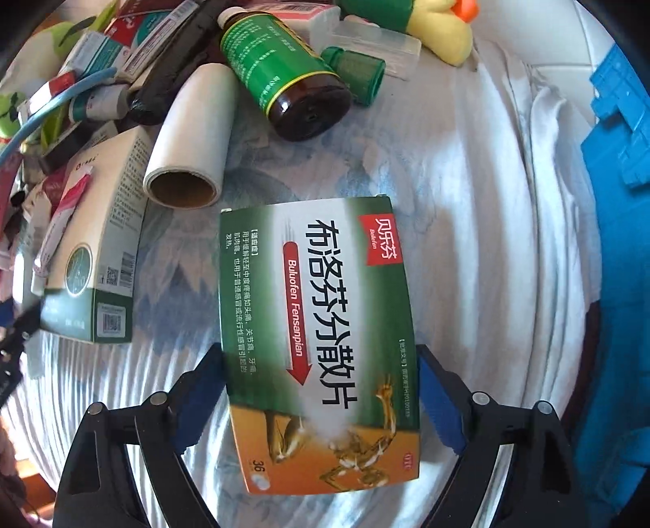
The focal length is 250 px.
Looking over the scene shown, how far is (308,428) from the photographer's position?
0.093 m

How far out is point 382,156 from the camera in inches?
6.15

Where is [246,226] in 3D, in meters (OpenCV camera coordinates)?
(-0.037, -0.023, 0.115)

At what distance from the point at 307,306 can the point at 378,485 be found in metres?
0.095

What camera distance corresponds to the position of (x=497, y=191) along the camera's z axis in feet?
0.529

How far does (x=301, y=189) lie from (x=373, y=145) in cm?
6.3

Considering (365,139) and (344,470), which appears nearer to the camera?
(344,470)

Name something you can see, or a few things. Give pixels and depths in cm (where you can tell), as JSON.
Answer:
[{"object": "white paper roll", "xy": [190, 137], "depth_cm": 11.2}, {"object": "flat green-and-orange Buluofen tablet box", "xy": [320, 337], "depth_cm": 10.4}, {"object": "brown bottle", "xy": [284, 73]}, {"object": "striped cloth", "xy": [479, 227]}, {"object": "blue crate", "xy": [617, 243]}]

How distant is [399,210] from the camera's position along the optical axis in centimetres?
14.7

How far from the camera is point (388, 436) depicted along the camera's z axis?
0.302 ft

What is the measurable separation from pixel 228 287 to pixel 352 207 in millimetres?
69

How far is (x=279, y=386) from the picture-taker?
0.321 feet

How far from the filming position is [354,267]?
0.111 meters

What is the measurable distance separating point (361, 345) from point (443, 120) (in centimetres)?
19.6

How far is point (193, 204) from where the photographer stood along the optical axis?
0.448 feet

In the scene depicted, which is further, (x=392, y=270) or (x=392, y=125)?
(x=392, y=125)

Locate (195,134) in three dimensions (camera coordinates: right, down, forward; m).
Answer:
(-0.073, -0.080, 0.113)
